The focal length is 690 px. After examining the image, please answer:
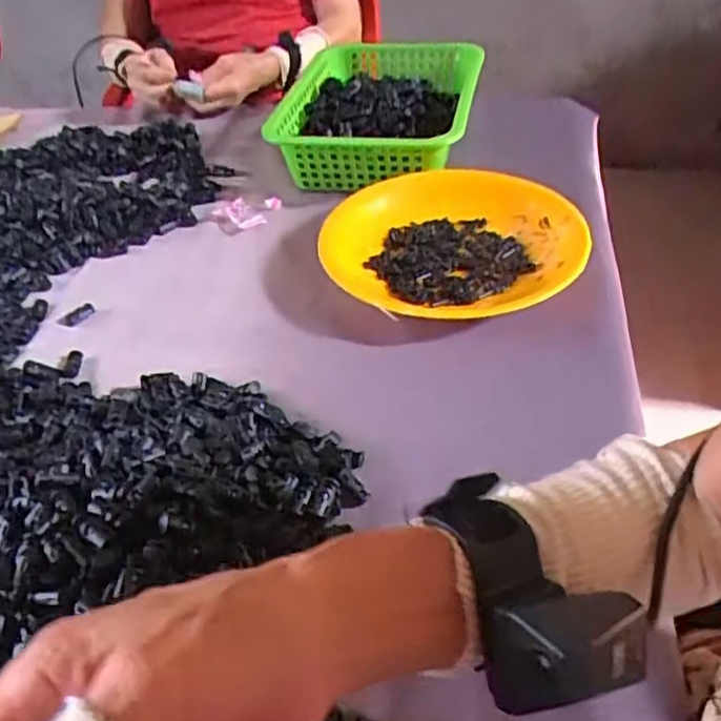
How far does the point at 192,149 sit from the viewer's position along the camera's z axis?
2.900 feet

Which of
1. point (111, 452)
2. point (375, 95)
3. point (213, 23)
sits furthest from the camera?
point (213, 23)

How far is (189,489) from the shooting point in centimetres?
43.2

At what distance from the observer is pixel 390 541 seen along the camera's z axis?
0.249m

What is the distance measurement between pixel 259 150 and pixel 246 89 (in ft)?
0.449

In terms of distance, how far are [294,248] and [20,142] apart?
0.501m

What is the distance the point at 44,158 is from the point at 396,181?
47.7 cm

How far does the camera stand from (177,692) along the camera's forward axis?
178 millimetres

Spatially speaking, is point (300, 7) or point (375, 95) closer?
point (375, 95)

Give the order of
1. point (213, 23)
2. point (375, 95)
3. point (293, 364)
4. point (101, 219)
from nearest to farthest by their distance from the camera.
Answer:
1. point (293, 364)
2. point (101, 219)
3. point (375, 95)
4. point (213, 23)

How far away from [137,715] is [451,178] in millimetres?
653

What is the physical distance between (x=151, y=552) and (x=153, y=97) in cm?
75.6

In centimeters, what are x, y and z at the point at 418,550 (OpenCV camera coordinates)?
(2.1, 6.9, 25.2)

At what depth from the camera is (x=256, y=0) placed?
3.400 feet

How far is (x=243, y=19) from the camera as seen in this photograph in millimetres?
1101

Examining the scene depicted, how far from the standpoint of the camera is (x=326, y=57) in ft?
2.975

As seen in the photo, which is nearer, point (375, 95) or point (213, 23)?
point (375, 95)

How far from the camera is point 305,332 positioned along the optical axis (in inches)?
24.18

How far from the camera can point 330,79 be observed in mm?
890

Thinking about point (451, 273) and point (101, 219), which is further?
point (101, 219)

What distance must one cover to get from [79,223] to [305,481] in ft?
1.454

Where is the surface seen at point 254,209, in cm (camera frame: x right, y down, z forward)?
(-11.8, -16.8, 77.3)

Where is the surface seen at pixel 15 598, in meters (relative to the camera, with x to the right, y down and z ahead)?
(-0.194, 0.134, 0.389)
